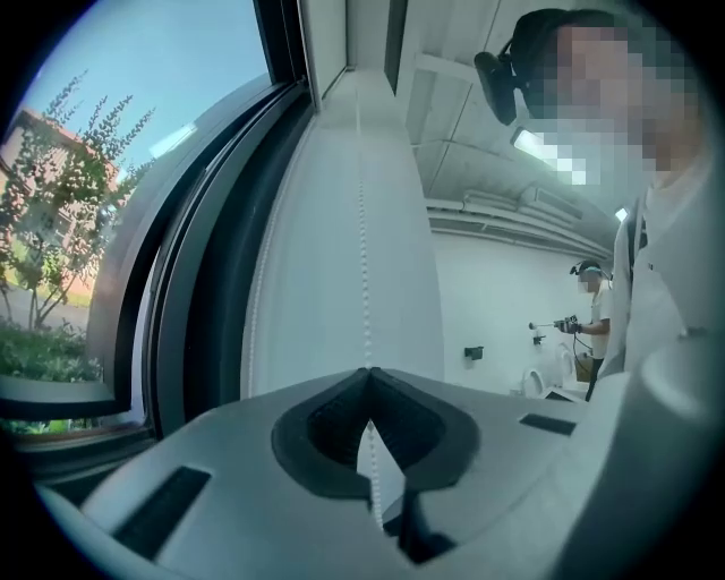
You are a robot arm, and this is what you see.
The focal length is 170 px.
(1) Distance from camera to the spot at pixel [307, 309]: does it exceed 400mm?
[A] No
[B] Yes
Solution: [A]
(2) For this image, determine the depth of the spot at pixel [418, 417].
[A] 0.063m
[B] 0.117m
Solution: [A]
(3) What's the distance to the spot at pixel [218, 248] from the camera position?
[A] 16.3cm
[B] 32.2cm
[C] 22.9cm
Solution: [A]
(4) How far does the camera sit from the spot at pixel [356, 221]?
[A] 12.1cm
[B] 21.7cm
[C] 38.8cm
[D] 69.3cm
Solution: [B]
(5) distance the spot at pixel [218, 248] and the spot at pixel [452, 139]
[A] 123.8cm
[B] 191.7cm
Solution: [B]
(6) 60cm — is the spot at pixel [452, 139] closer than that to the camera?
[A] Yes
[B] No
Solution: [B]
